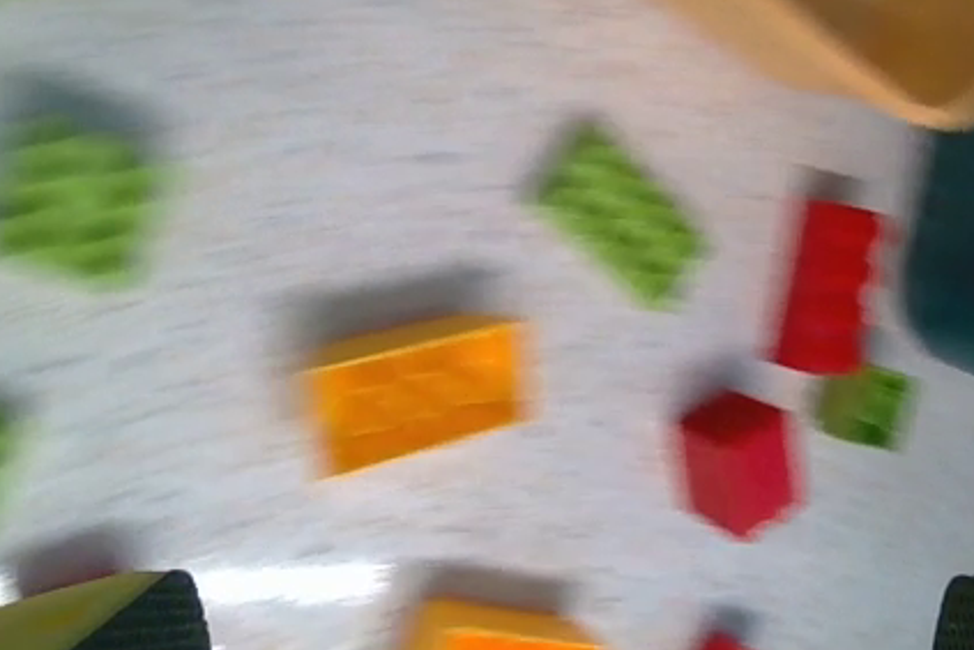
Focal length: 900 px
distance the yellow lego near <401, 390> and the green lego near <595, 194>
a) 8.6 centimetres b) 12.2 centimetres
a)
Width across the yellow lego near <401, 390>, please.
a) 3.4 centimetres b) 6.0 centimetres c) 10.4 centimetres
a)
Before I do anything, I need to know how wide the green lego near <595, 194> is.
3.1 centimetres
